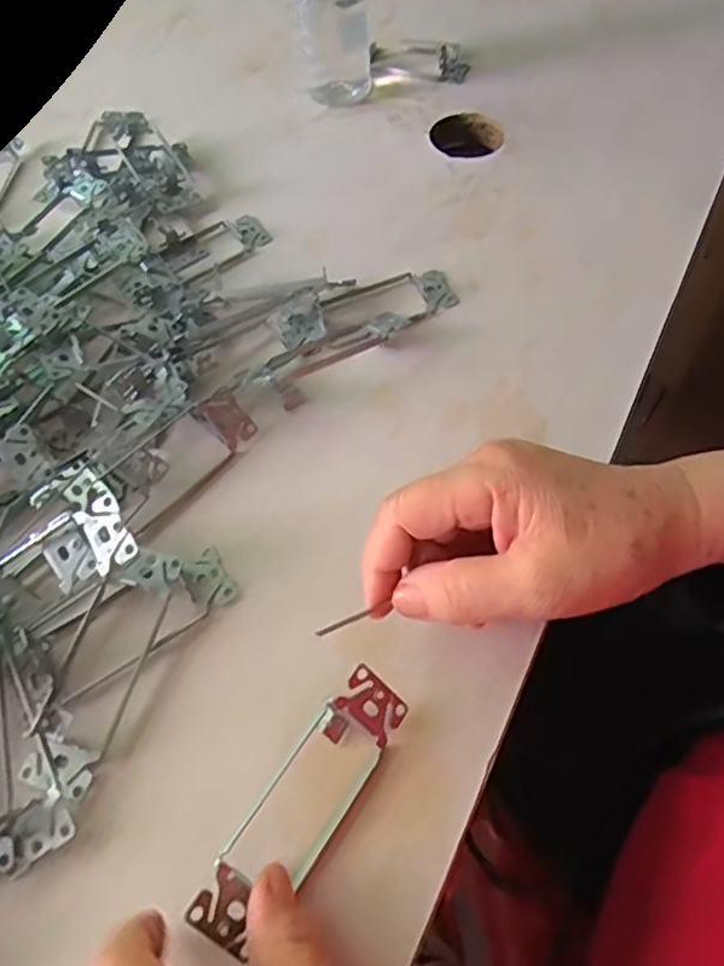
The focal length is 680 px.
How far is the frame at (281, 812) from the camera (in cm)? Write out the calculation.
Edges: (389, 687), (209, 942)
Real size ≈ 12.5 cm
Size in the image = √((389 - 209)² + (942 - 687)²) = 312 px
Depth = focal length × real size / size in the image = 680 × 12.5 / 312 = 27.2 cm
